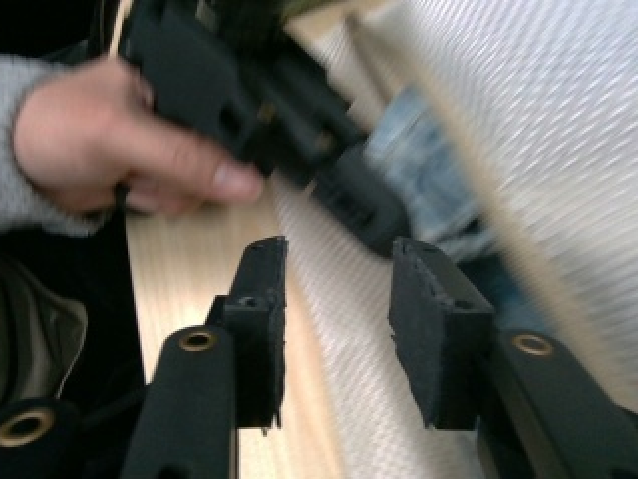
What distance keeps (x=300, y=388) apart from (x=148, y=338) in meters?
0.08

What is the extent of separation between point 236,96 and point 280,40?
6.5 cm

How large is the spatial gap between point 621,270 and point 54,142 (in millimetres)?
208

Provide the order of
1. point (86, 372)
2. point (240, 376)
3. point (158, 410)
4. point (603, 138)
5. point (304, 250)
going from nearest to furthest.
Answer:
point (158, 410), point (240, 376), point (603, 138), point (304, 250), point (86, 372)

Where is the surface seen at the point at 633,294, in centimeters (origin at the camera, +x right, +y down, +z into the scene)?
(9.8, 1.7, 13.9)

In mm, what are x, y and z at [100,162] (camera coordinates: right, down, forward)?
(-88, -31, 170)

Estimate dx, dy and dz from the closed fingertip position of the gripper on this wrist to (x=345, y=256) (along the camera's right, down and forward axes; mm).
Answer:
(10, 2, 98)

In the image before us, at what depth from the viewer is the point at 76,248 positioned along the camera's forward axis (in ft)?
1.20

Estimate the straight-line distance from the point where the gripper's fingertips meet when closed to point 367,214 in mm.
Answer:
44

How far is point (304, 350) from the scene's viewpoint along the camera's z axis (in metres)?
0.20

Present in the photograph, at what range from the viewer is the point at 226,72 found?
0.14m

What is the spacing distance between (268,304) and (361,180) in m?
0.08

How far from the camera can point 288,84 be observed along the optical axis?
0.18m

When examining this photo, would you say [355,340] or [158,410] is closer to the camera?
[158,410]

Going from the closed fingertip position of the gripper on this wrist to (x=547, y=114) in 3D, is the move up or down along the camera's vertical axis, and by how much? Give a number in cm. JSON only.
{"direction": "up", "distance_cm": 5.2}

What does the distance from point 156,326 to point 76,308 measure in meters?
0.17

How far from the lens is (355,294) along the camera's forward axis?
203mm

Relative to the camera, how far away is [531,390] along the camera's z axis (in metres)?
0.06

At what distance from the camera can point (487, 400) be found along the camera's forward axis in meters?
0.07

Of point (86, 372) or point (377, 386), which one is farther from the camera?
point (86, 372)

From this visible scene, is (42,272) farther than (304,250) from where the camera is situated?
Yes

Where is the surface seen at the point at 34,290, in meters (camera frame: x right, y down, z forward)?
(-0.233, 0.042, 0.342)

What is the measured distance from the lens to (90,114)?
16.1cm

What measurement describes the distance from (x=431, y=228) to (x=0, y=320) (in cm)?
31.3

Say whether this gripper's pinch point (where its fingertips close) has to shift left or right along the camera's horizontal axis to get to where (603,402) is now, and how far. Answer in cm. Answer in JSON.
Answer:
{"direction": "right", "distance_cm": 3.3}

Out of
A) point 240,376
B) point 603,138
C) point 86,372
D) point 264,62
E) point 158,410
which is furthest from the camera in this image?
point 86,372

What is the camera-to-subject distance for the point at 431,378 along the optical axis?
77 mm
